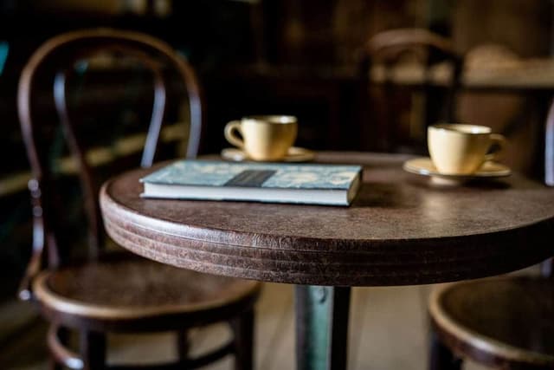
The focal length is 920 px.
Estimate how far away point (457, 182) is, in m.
1.211
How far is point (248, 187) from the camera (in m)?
1.093
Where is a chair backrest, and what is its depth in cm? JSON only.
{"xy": [77, 130], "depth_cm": 154.4}
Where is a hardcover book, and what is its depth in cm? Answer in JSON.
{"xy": [254, 183], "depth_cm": 110.4}
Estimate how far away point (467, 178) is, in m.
1.196
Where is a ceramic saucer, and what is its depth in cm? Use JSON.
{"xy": [454, 178], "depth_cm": 119.8}
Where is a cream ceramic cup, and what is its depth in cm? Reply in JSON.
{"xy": [461, 146], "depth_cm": 117.6}
